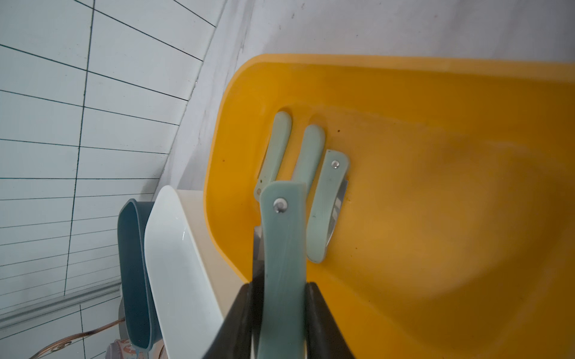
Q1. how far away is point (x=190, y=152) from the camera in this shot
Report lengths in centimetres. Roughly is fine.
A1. 36

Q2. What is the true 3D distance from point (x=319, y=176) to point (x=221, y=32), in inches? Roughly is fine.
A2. 11

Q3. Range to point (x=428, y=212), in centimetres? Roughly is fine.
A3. 14

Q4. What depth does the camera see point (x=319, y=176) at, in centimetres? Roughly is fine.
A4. 18

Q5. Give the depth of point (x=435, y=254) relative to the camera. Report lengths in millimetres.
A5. 133

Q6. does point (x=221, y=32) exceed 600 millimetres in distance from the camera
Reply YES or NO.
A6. NO

